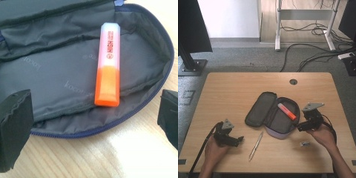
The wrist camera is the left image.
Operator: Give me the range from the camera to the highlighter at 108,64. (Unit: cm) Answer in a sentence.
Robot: From where the picture was taken, the highlighter at 108,64 is about 17.6 cm away.
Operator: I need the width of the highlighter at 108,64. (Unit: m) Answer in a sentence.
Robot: The width of the highlighter at 108,64 is 0.023 m.
